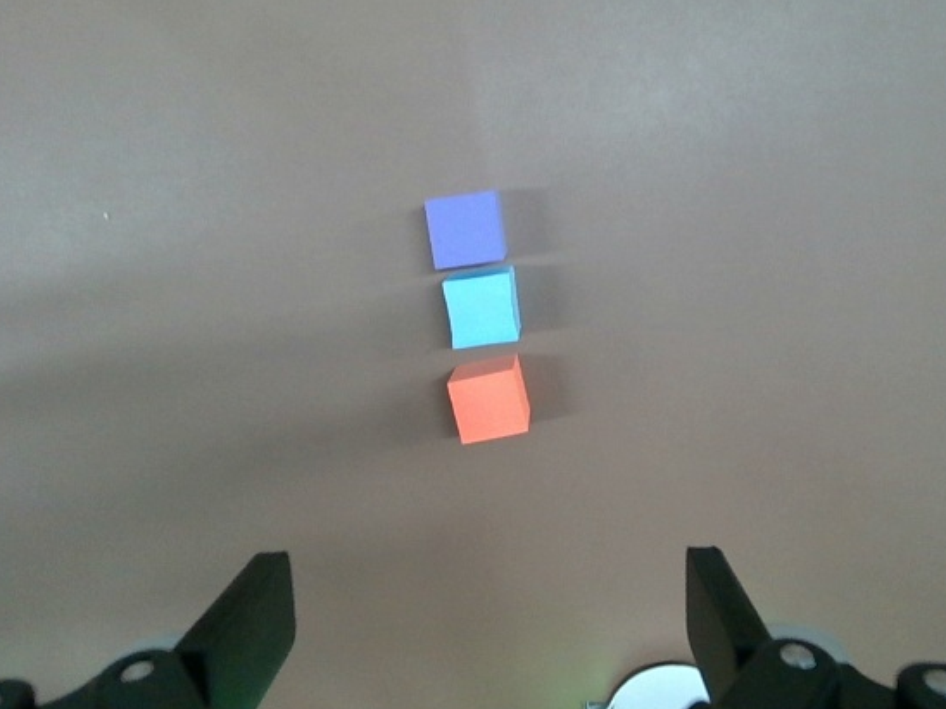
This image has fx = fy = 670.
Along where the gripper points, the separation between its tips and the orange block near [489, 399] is 439 mm.
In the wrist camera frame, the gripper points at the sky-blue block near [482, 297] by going up.
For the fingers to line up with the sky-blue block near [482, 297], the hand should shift 30 mm to the left.
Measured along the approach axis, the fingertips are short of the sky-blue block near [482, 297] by 429 mm.
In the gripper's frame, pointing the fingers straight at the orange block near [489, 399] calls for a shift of 26 mm to the left and 66 mm down.
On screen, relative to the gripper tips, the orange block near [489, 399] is higher.
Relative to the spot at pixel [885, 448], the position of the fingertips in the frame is lower.
